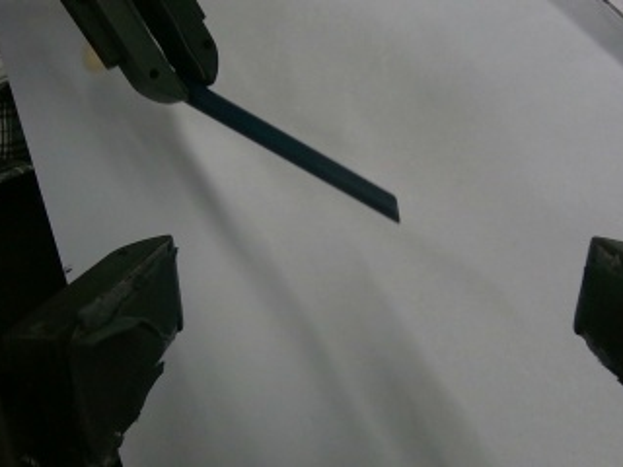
Give me the direct distance from point column 193, row 37 to the blue handle at column 294, row 154.
Approximately 0.059 metres.

Is point column 193, row 37 farther from the camera than the blue handle at column 294, row 154? Answer yes or no.
Yes.

How far into the scene is point column 267, row 399, counting from the camera?
Around 0.161 metres.

Measure point column 20, row 271 to point column 571, row 302, straight line.
~0.239 metres

